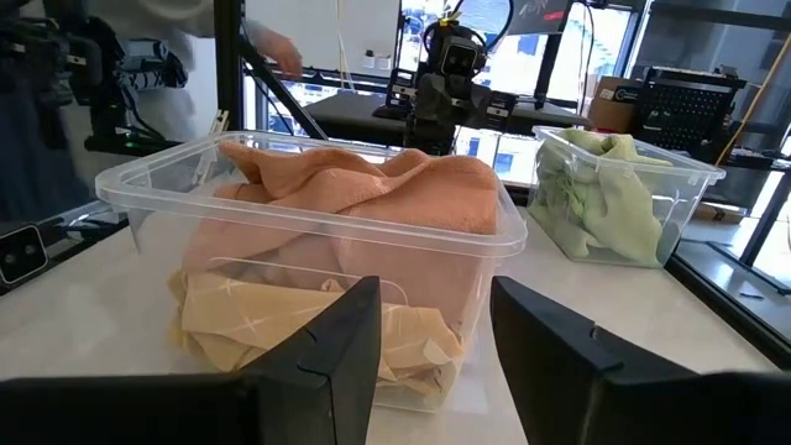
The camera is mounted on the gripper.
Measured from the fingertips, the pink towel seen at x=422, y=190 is 17cm away.
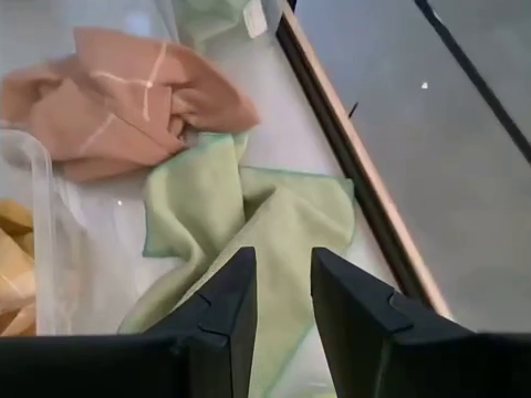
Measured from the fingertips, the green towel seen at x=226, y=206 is 27cm away.
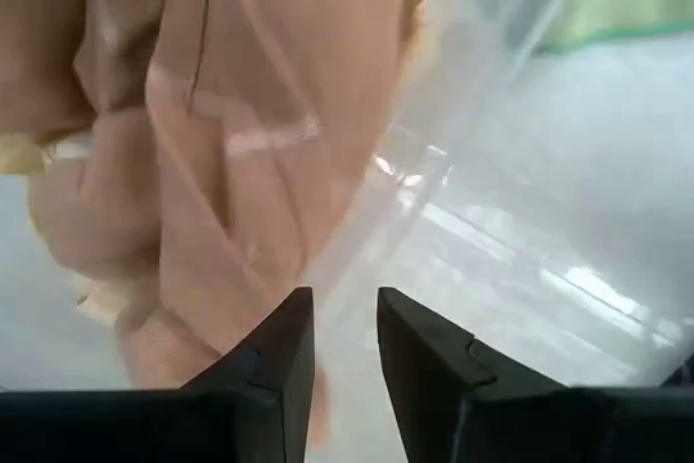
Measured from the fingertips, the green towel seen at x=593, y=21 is 26cm away.
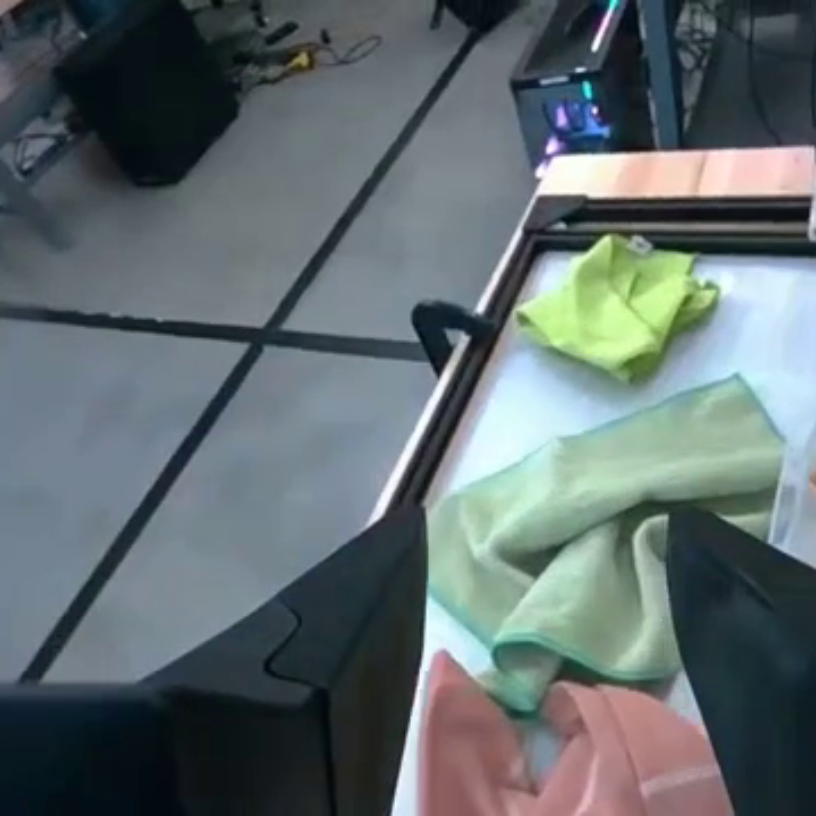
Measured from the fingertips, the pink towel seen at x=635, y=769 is 36cm away.
